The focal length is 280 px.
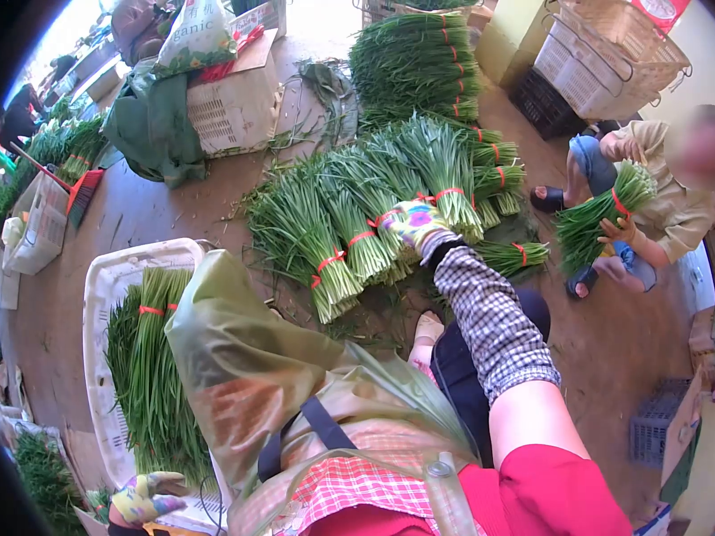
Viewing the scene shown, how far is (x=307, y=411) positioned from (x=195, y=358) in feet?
0.60

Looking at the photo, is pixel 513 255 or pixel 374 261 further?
pixel 513 255

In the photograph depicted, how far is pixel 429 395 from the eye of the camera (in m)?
0.41

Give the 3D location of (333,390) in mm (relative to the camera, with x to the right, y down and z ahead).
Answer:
(-39, 180, 376)

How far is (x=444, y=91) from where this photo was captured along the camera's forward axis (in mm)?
997

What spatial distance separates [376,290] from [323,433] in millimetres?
699

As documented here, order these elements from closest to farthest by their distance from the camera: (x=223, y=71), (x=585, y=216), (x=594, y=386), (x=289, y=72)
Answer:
(x=585, y=216), (x=223, y=71), (x=594, y=386), (x=289, y=72)

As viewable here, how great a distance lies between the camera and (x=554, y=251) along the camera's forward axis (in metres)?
0.94

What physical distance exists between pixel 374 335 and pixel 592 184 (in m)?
0.98

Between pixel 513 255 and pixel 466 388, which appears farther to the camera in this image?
pixel 513 255

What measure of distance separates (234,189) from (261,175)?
121 millimetres

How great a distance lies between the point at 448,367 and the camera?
0.43 metres

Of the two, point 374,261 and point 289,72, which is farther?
point 289,72

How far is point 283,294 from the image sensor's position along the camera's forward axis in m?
0.86

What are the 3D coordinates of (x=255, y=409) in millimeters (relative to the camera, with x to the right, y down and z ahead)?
(-157, 206, 347)

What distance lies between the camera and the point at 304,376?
453mm

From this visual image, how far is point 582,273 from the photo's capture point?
0.87 metres

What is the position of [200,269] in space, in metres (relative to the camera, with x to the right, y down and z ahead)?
(-0.286, -0.001, 0.439)

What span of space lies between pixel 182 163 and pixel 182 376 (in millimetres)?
911

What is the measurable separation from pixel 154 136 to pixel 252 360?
3.253 feet

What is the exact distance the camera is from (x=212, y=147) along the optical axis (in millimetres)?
980

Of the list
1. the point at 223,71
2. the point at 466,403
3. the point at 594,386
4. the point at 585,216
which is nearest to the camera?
the point at 466,403

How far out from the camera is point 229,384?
0.34 meters
